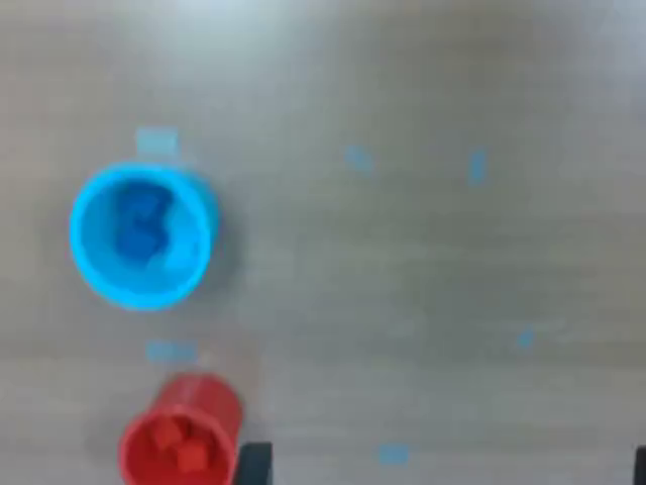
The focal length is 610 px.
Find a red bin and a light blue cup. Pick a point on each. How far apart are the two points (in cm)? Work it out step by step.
Red bin: at (183, 442), depth ≈ 55.1 cm
Light blue cup: at (151, 287), depth ≈ 46.6 cm
Difference in the image plane ≈ 14.3 cm
Depth difference = 55.1 - 46.6 = 8.5 cm
Total distance = √(difference in the image plane² + depth difference²) = √(14.3² + 8.5²) = 16.6 cm
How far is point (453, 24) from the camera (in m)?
0.457
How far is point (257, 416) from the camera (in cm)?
56.0
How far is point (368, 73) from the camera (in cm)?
46.9
